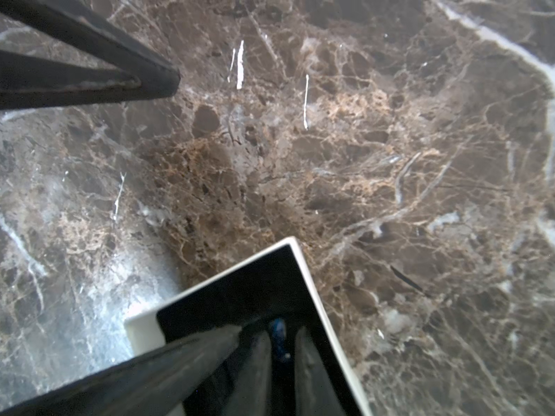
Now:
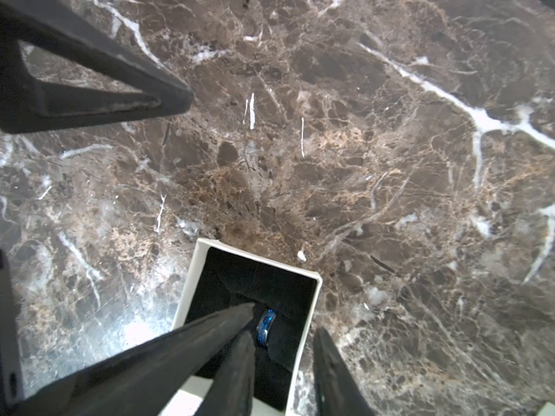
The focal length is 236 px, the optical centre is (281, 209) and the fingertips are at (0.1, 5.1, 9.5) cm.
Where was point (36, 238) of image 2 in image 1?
out of view
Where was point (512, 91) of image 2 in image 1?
out of view
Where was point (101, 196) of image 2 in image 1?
[48, 170]
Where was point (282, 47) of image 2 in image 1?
out of view
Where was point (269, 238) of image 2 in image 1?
[255, 236]
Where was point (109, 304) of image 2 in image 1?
[55, 307]
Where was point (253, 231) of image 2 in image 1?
[234, 225]
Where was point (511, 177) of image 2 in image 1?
out of view
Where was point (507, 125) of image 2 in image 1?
out of view
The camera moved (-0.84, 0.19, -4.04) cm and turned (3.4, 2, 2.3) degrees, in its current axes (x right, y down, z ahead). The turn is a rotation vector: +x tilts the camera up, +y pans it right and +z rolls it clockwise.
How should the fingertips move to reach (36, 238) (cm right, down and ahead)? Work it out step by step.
In image 1: out of view, so can't triangulate
Depth by eye ≈ 17.3 cm
Right of the camera ≈ -18.1 cm
Down from the camera ≈ 2.0 cm
From the fingertips = (right, down, depth) - fingertips = (-18.1, 2.0, 17.3) - (0.1, 5.1, 9.5) = (-18.2, -3.1, 7.8) cm
Would closing now pinch that exact spot? no
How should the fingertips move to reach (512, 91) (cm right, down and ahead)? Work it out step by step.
In image 1: out of view, so can't triangulate
Depth by eye ≈ 16.1 cm
Right of the camera ≈ 15.8 cm
Down from the camera ≈ -7.5 cm
From the fingertips = (right, down, depth) - fingertips = (15.8, -7.5, 16.1) - (0.1, 5.1, 9.5) = (15.7, -12.6, 6.6) cm
Would closing now pinch that exact spot? no
